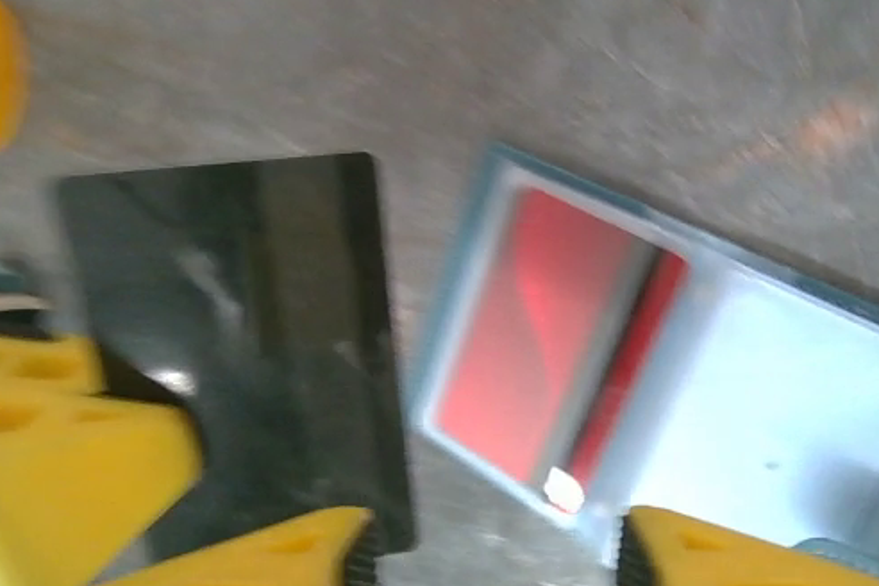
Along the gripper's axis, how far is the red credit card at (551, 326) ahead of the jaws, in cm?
11.2cm
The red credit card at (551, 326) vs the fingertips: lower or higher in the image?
higher
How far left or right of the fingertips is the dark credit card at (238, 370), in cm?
left 4.8cm
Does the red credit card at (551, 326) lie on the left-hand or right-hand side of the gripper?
right
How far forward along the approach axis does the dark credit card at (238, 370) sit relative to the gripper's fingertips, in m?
0.040m
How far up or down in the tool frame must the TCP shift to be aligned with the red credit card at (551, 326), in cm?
down 3.2cm
